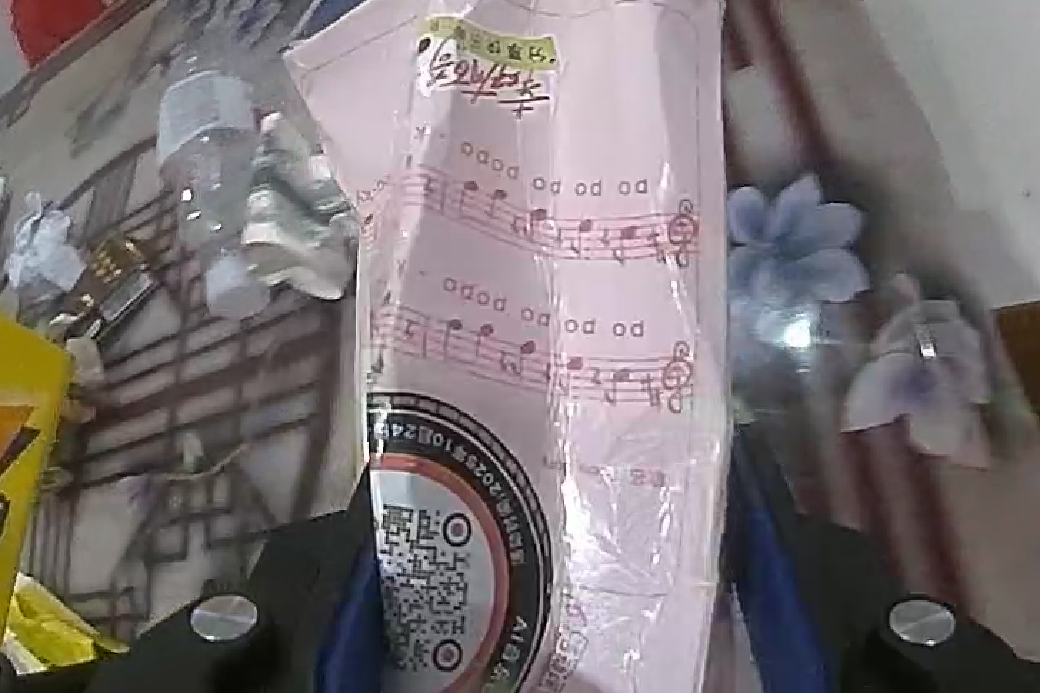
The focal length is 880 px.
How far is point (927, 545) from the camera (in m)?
0.23
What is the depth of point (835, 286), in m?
0.28
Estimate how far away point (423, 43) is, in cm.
10.4
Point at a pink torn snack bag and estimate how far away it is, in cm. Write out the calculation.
Pixel: (539, 419)
Endpoints: (374, 511), (723, 502)
Size in the image = √((723 - 374)² + (511 - 502)²) = 349 px
True size ≈ 3.9 cm
Distance = focal length × true size / size in the image = 880 × 3.9 / 349 = 9.8 cm
